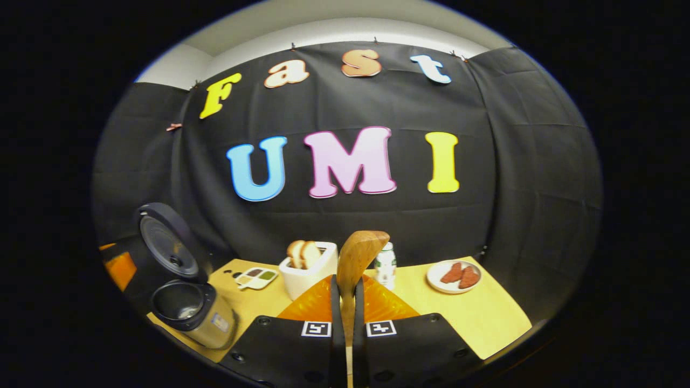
Tell me how far into the scene the wooden spoon at pixel <358, 253> sits, measured from the camera. No need to be exact. 4 inches
Can you tell how far the small bottle at pixel <385, 264> is from the camera? No need to be exact. 18 inches
What's the straight distance from the wooden spoon at pixel <358, 253> over to the white toaster at pixel <308, 269>? No need to be exact. 15 inches
What's the distance to the spot at pixel <395, 199> from the camera position? No need to be exact. 27 inches
What distance is the spot at pixel <432, 264> from the camera at? No need to be exact. 24 inches
What's the camera's distance to the small palette dish at pixel <256, 277>? No need to be exact. 22 inches
